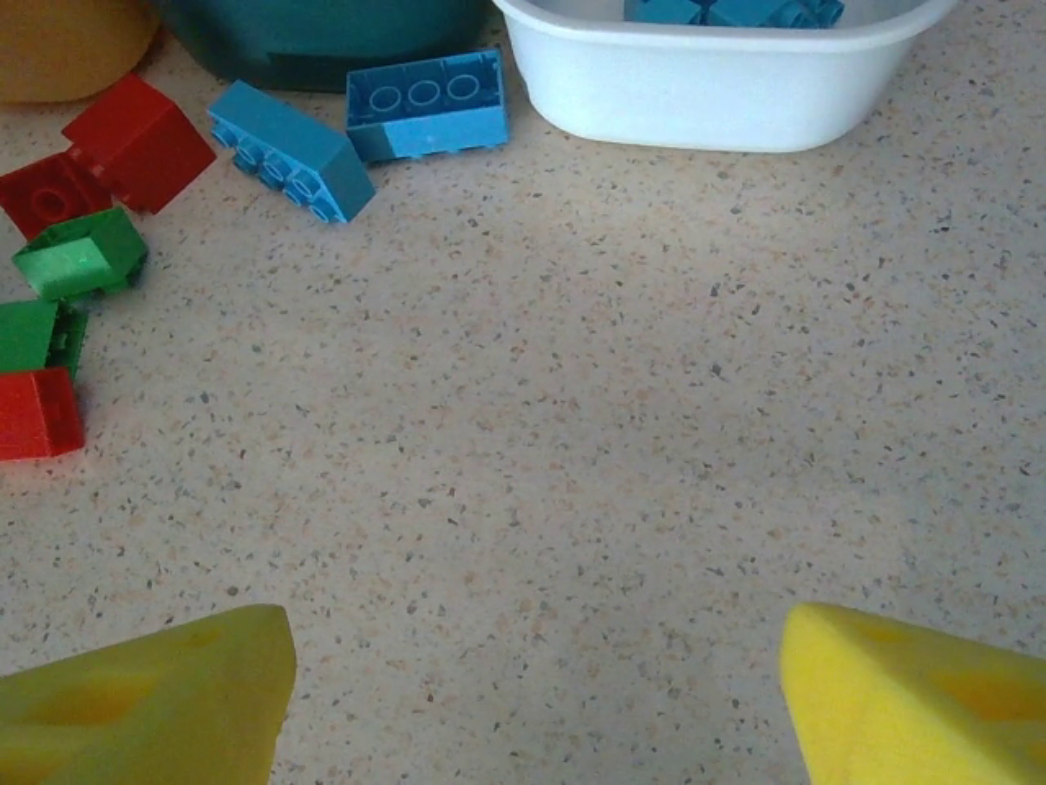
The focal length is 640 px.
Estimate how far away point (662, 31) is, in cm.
19.5
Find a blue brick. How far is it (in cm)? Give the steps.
Position in the image: (303, 159)
Edges: (214, 104), (367, 200)
Size in pixels = √((367 − 214)² + (200 − 104)²) = 181 px
Actual size ≈ 7.0 cm
Depth = focal length × actual size / size in pixels = 640 × 7.0 / 181 = 24.8 cm
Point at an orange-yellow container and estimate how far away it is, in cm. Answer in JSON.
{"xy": [67, 49], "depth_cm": 27.5}
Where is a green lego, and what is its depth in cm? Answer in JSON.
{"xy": [95, 252], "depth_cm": 23.3}
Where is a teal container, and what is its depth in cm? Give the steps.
Position in the image: (278, 44)
Edges: (185, 45), (471, 45)
Size in pixels = 471 − 185 = 286 px
Actual size ≈ 12.4 cm
Depth = focal length × actual size / size in pixels = 640 × 12.4 / 286 = 27.7 cm
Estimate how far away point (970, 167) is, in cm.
24.1
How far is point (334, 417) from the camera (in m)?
0.233
